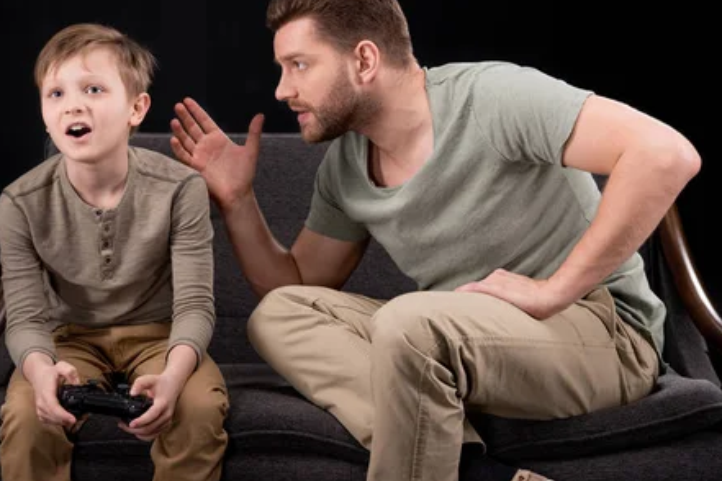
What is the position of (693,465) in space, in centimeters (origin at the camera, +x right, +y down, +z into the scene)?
(70, 47, 320)

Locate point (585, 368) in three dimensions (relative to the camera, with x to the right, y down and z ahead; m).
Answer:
(0.46, 0.26, 3.11)

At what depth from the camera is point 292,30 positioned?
3298mm

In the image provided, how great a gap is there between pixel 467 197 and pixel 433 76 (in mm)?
304

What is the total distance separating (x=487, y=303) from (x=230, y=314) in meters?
1.06

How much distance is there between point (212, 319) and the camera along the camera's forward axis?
324 cm

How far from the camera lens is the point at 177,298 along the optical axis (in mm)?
3220

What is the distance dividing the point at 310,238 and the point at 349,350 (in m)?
0.47

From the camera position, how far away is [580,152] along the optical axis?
3089mm

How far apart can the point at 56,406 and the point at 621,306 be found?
4.14 ft

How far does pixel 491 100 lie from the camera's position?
3.19 m

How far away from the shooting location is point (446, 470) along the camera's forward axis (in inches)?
115

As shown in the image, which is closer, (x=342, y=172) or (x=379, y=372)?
(x=379, y=372)

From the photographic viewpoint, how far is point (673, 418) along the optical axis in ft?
10.4

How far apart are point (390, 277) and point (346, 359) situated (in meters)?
0.75

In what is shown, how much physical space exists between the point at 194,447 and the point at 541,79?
104cm

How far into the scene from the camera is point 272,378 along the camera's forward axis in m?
3.57

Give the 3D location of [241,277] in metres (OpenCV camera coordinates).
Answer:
(-0.31, 0.10, 3.91)

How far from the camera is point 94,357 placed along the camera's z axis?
3300 millimetres
